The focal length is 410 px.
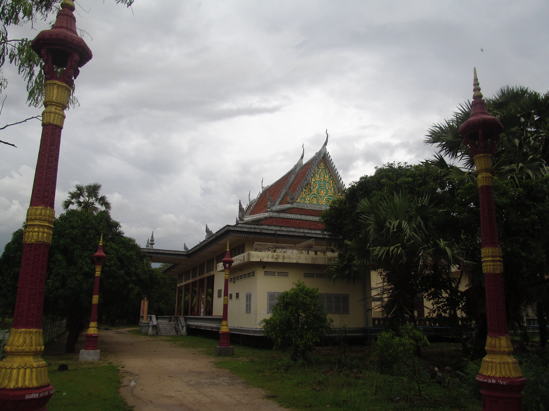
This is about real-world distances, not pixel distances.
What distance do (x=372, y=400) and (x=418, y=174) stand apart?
8704mm

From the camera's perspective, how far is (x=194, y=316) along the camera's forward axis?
2739cm

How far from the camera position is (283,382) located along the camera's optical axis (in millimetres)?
10109

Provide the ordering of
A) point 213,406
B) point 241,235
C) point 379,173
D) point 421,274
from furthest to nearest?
point 241,235
point 379,173
point 421,274
point 213,406

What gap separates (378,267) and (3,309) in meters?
14.6

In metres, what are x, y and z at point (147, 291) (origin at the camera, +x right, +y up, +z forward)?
(-5.68, -3.87, 18.41)

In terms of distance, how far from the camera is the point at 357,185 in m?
16.8

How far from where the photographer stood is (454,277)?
13.4 metres

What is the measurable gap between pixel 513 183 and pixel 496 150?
1.32 meters

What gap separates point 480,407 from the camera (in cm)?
761

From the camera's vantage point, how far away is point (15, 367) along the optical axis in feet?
14.8

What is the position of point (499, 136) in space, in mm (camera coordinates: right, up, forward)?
(3916, 1200, 7145)

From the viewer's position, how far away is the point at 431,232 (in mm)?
12273

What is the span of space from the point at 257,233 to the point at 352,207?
6.29 metres

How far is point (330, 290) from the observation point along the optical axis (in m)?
18.6

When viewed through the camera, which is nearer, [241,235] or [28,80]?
[28,80]

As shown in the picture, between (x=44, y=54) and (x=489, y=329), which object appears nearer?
(x=44, y=54)

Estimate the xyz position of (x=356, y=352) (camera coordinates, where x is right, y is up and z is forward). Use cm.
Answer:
(306, -551, 1532)

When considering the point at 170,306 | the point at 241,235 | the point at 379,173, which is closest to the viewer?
the point at 379,173

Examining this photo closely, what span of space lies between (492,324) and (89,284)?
43.1 feet

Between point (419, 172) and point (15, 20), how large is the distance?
40.2 feet

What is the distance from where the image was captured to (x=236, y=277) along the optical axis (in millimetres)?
20531

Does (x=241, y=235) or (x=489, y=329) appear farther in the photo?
(x=241, y=235)
